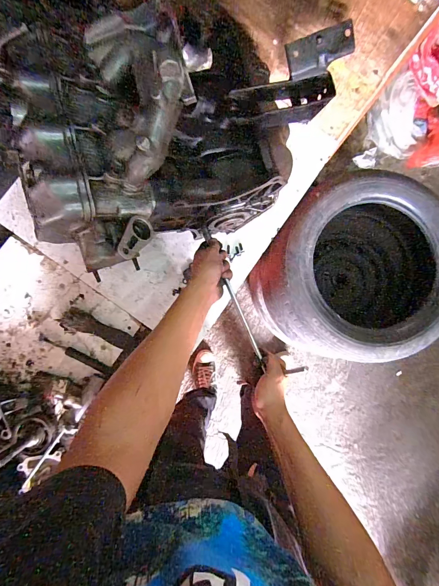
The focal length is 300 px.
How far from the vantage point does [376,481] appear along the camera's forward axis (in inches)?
53.67

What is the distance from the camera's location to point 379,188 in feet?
2.935

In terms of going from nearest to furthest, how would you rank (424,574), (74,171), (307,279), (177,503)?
(177,503)
(74,171)
(307,279)
(424,574)

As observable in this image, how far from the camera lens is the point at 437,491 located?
1.364 meters

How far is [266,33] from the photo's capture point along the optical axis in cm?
61.9

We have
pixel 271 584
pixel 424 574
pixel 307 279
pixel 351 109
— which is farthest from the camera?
pixel 424 574

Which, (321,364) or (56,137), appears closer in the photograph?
(56,137)

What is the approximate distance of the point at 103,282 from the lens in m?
0.695

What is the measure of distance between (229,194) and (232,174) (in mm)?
36

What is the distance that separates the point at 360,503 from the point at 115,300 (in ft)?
4.574

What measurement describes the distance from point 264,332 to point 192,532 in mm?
1067

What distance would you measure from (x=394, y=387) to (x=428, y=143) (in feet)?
3.707

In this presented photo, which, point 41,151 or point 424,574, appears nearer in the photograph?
point 41,151

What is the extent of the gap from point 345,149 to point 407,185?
1.835ft

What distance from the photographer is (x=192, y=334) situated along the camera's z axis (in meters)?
0.455

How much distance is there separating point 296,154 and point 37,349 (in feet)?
2.494

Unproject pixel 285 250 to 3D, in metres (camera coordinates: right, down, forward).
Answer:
(0.191, -0.123, 0.885)

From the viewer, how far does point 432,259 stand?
0.887 m

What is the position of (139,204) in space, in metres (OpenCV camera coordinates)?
(-0.114, -0.127, 0.435)

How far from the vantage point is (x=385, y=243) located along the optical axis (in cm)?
100.1

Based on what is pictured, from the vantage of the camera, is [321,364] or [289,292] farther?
[321,364]

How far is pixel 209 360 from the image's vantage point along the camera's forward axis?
52.10 inches

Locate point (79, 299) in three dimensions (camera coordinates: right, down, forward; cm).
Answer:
(-32.1, 1.5, 69.8)
